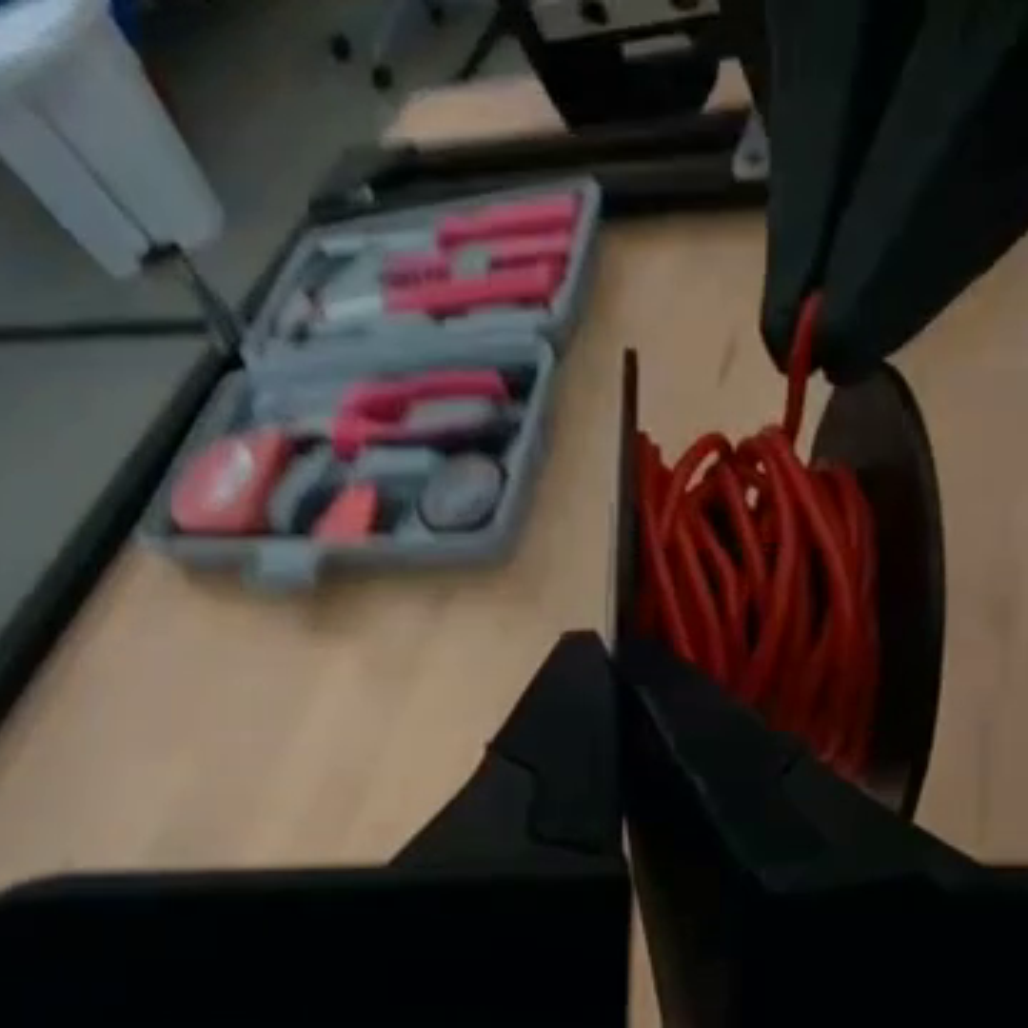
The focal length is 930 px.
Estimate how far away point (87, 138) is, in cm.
220.9
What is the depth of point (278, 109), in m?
2.886
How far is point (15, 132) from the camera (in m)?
2.165
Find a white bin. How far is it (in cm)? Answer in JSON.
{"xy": [32, 69], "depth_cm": 204.9}
